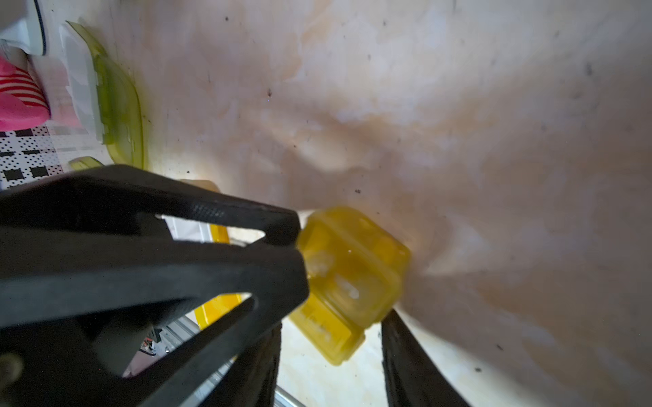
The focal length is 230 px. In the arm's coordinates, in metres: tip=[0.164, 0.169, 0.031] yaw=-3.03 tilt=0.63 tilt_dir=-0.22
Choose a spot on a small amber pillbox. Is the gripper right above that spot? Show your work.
Small amber pillbox: pixel (349, 271)
Where the gripper would land: (329, 329)
Offset right in the picture ≈ 0.006 m
Offset up in the picture ≈ 0.026 m
Picture right, in the arm's axes = (cos(yaw), sin(yaw)) = (cos(-3.03), sin(-3.03)) = (-0.994, -0.111)
Picture up, in the arm's axes = (-sin(yaw), cos(yaw)) = (0.111, -0.994)
Move = offset right × picture right + offset up × picture up = 0.006 × (-0.994, -0.111) + 0.026 × (0.111, -0.994) = (-0.003, -0.027) m
Target = tip + move = (0.164, 0.169) + (-0.003, -0.027) = (0.161, 0.142) m
Distance to move = √((-0.003)² + (-0.027)²) = 0.027 m
Lined up (within 0.02 m)? 0.027 ≥ 0.02, so no
